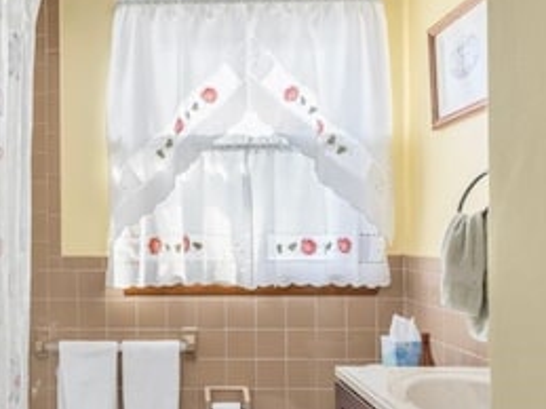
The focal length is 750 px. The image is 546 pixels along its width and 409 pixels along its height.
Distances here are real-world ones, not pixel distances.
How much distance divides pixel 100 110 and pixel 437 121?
1.21 metres

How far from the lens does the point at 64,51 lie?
2.82 m

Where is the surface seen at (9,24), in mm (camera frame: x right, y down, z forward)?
(-701, -484, 1917)

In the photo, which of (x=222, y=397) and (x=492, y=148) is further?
(x=222, y=397)

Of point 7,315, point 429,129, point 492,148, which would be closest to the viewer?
point 492,148

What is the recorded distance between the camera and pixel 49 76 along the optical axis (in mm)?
2805

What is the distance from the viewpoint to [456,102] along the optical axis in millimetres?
2512

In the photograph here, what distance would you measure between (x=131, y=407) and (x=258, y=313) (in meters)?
0.59

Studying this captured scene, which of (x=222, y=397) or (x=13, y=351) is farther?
(x=222, y=397)

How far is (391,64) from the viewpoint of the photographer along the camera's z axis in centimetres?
299

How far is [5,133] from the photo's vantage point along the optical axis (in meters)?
1.82

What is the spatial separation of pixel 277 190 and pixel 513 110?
2.02m

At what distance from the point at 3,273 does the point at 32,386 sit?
1184mm

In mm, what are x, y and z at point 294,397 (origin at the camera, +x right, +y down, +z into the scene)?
(68, 725, 2870)

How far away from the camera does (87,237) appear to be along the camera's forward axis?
2.82 metres

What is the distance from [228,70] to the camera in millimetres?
2845

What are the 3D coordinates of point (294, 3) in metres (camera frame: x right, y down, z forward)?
(0.07, -0.76, 2.90)

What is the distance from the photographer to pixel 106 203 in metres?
2.84

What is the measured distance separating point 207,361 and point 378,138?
1.05 m

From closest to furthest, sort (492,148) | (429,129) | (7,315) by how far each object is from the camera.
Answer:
(492,148) < (7,315) < (429,129)

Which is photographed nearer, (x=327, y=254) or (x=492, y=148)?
(x=492, y=148)

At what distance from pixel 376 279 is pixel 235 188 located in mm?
610

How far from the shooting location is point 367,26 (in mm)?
2928
